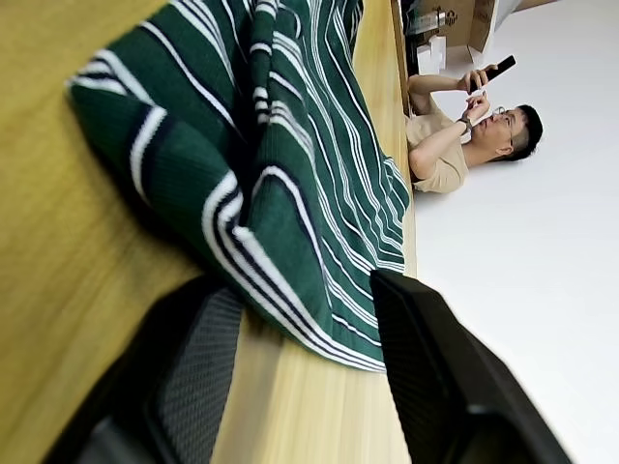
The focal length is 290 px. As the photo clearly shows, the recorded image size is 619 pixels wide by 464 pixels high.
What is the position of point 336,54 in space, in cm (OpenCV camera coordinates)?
(1.9, -14.3, 21.5)

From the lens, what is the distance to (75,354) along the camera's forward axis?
0.064m

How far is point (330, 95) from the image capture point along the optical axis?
0.682ft

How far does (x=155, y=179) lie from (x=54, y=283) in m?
0.030

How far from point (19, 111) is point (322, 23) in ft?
0.641

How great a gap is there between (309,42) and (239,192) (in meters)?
0.155

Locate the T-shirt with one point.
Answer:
(271, 146)

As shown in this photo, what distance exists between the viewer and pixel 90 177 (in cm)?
6.7

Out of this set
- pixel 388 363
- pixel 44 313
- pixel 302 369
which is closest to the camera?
pixel 44 313

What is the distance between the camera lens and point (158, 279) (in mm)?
77

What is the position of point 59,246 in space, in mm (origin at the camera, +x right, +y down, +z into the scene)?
(-54, -1, 63)

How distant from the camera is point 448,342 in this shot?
6.0 centimetres

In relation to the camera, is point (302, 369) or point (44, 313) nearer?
point (44, 313)

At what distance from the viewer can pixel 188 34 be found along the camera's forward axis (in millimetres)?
82

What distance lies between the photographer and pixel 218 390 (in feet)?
0.243

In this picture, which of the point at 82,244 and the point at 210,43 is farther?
the point at 210,43

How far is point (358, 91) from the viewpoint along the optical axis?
25.2 cm
